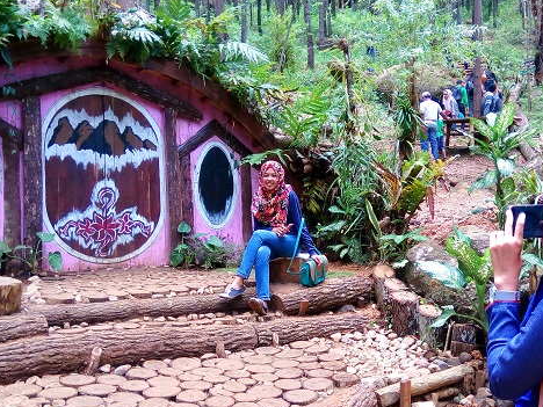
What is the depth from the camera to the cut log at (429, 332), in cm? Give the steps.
Edges: (429, 303), (433, 348)
True size parallel to the image plane ≈ 38.9 cm
Size in pixels = √((433 - 429)² + (348 - 303)²) = 45 px
Focal length ≈ 640 px
Distance from the camera = focal length × true size / size in pixels = 640 × 38.9 / 45 = 553.2 cm
